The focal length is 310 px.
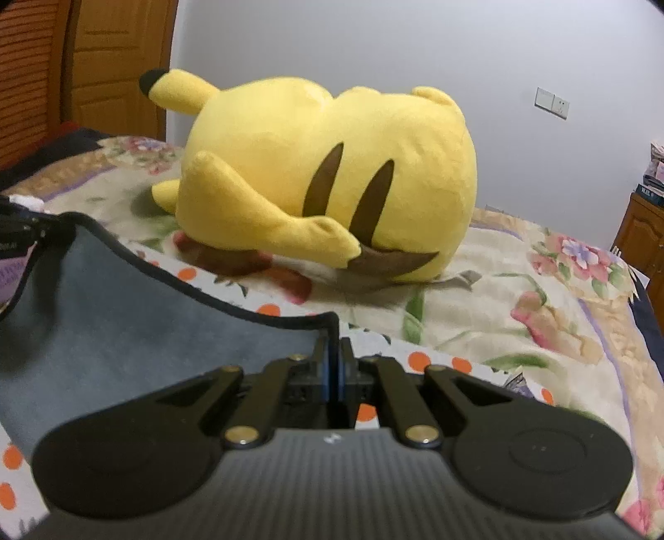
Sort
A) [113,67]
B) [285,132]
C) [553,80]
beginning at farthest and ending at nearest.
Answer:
1. [113,67]
2. [553,80]
3. [285,132]

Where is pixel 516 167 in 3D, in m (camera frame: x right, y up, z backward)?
(0.821, 0.468, -1.141)

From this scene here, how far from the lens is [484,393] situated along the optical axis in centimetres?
6.9

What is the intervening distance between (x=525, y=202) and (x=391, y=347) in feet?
4.337

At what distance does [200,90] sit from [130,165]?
368 millimetres

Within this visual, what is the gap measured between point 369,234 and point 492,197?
3.954ft

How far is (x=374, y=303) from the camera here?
1.158ft

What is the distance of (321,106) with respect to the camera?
335mm

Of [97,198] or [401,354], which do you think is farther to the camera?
[97,198]

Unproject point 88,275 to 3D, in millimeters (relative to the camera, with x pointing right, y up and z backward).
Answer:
(-199, -3, -192)

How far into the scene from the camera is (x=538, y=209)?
1.190m

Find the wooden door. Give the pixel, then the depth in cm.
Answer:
[116, 62], 96.1 cm

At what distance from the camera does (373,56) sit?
1.100 metres

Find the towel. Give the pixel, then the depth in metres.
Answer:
(125,316), 0.183 metres

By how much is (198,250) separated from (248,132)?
0.521 feet

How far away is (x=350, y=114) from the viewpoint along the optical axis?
31.7 centimetres

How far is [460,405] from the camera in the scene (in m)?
0.064

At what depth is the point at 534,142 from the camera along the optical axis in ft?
3.472

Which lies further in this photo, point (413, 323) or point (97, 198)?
point (97, 198)
